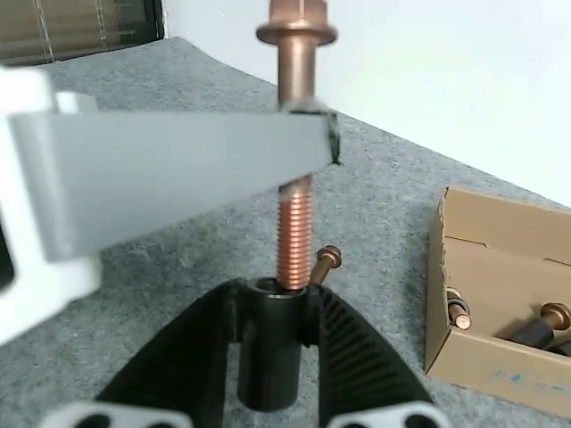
does the camera sit more than 7.2 cm from the black sleeve near column 267, row 352
[1] No
[2] Yes
[2] Yes
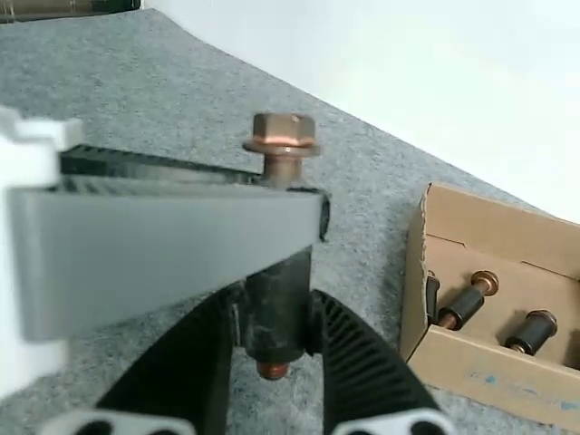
does the camera sit more than 7 cm from the sleeve near column 276, row 282
[1] Yes
[2] No
[1] Yes
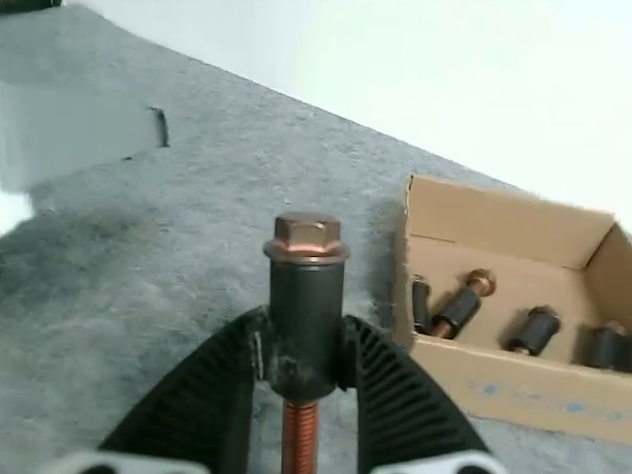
does the camera sit more than 11 cm from the cardboard box near column 527, row 395
[1] No
[2] Yes
[2] Yes
